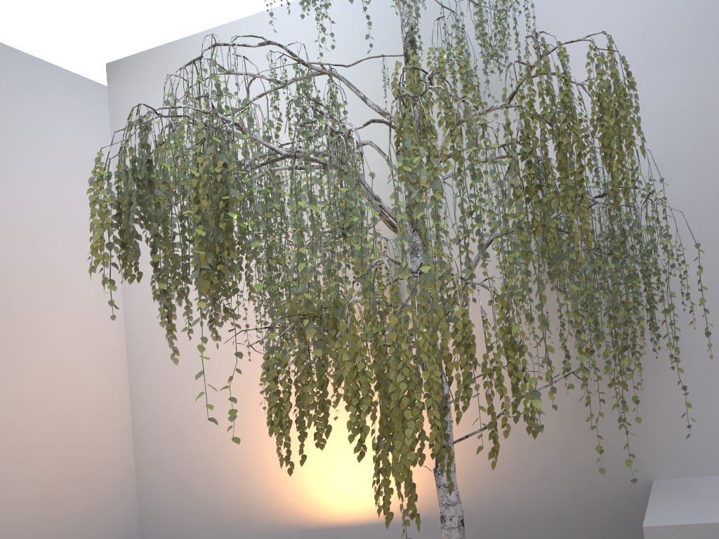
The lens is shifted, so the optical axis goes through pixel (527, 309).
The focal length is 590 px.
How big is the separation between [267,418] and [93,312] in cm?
259

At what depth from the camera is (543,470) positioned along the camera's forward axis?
9.95 ft

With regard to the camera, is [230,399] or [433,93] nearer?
[230,399]

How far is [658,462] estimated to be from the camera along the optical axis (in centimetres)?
288

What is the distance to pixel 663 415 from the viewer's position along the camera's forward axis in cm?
288

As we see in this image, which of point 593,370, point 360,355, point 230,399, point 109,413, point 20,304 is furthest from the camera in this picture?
point 109,413

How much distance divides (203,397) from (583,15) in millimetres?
3086

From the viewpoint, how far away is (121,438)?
368cm

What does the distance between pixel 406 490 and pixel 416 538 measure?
1817mm

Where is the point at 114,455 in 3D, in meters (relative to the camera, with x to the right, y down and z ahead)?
(-2.51, 0.90, 3.62)

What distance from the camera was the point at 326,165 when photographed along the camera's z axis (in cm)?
236

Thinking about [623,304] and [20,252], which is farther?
[20,252]

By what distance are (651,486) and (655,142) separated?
5.56 feet

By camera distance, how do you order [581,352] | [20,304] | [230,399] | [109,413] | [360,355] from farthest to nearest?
[109,413] → [20,304] → [581,352] → [230,399] → [360,355]

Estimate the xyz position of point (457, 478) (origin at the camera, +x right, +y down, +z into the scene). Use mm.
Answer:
(-348, 903, 3156)

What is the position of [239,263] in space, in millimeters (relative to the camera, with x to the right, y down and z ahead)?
(-1194, -191, 2452)

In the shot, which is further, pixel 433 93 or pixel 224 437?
pixel 224 437

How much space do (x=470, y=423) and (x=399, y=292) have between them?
83 centimetres

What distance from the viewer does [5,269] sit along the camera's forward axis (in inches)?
125

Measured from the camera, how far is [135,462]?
3738mm

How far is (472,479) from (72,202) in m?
2.97

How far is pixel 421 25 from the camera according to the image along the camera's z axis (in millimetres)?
3299

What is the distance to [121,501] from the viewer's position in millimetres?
3628
